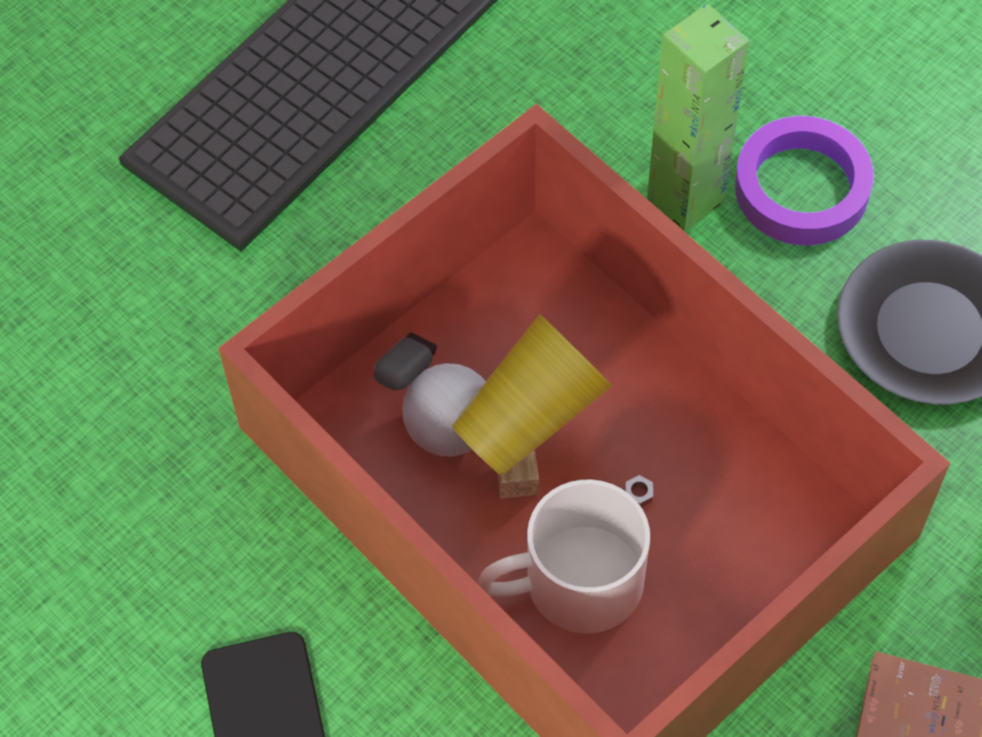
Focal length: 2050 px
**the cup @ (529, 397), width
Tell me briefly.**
About 0.06 m across.

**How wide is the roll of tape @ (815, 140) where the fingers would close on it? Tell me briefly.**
0.10 m wide.

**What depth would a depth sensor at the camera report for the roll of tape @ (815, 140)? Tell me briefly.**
Roughly 1.61 m.

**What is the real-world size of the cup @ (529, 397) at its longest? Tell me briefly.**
around 0.10 m

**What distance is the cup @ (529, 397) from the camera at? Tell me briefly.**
It's roughly 1.40 m from the lens.

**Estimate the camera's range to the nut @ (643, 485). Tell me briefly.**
Approximately 1.48 m.

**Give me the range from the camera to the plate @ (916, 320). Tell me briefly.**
The camera is 1.54 m from the plate @ (916, 320).

